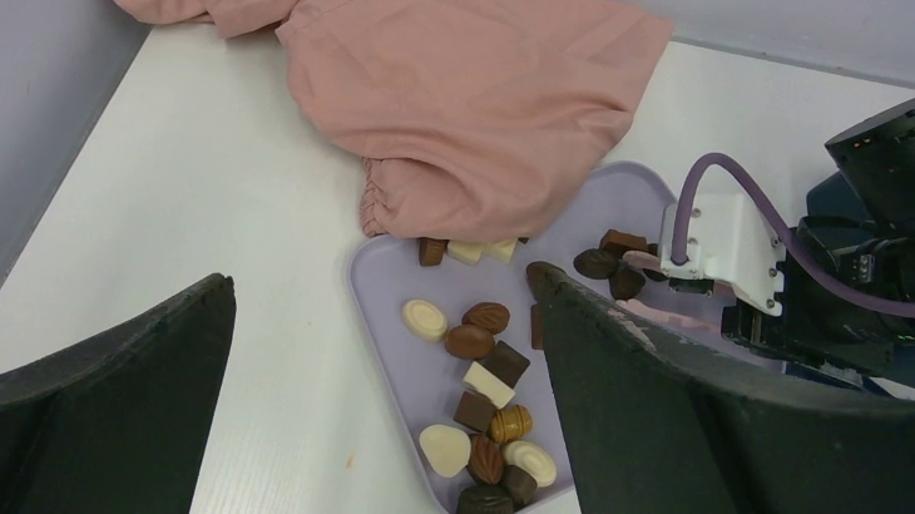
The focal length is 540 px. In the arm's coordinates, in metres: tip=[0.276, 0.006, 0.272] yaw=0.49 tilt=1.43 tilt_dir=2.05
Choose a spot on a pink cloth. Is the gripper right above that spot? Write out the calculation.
Pink cloth: pixel (470, 72)
Where the gripper would land: (358, 439)
Offset right in the picture ≈ 0.092 m
Offset up in the picture ≈ 0.302 m
Picture right, in the arm's axes = (cos(yaw), sin(yaw)) = (cos(0.49), sin(0.49)) = (0.882, 0.471)
Picture up, in the arm's axes = (-sin(yaw), cos(yaw)) = (-0.471, 0.882)
Move = offset right × picture right + offset up × picture up = 0.092 × (0.882, 0.471) + 0.302 × (-0.471, 0.882) = (-0.061, 0.310) m
New position = tip + move = (0.276, 0.006) + (-0.061, 0.310) = (0.215, 0.316) m
Length of the move = √((-0.061)² + 0.310²) = 0.316 m
Lined up (within 0.02 m)? 0.316 ≥ 0.02, so no
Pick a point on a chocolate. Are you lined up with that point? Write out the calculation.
Chocolate: pixel (470, 341)
Where the gripper would land: (358, 439)
Offset right in the picture ≈ 0.080 m
Offset up in the picture ≈ 0.064 m
Picture right, in the arm's axes = (cos(yaw), sin(yaw)) = (cos(0.49), sin(0.49)) = (0.882, 0.471)
Picture up, in the arm's axes = (-sin(yaw), cos(yaw)) = (-0.471, 0.882)
Move = offset right × picture right + offset up × picture up = 0.080 × (0.882, 0.471) + 0.064 × (-0.471, 0.882) = (0.040, 0.094) m
New position = tip + move = (0.276, 0.006) + (0.040, 0.094) = (0.316, 0.100) m
Length of the move = √(0.040² + 0.094²) = 0.102 m
Lined up (within 0.02 m)? 0.102 ≥ 0.02, so no
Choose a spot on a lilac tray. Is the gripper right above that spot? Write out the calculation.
Lilac tray: pixel (621, 201)
Where the gripper would land: (358, 439)
Offset right in the picture ≈ 0.234 m
Offset up in the picture ≈ 0.203 m
Picture right, in the arm's axes = (cos(yaw), sin(yaw)) = (cos(0.49), sin(0.49)) = (0.882, 0.471)
Picture up, in the arm's axes = (-sin(yaw), cos(yaw)) = (-0.471, 0.882)
Move = offset right × picture right + offset up × picture up = 0.234 × (0.882, 0.471) + 0.203 × (-0.471, 0.882) = (0.111, 0.289) m
New position = tip + move = (0.276, 0.006) + (0.111, 0.289) = (0.387, 0.295) m
Length of the move = √(0.111² + 0.289²) = 0.310 m
Lined up (within 0.02 m)? 0.310 ≥ 0.02, so no
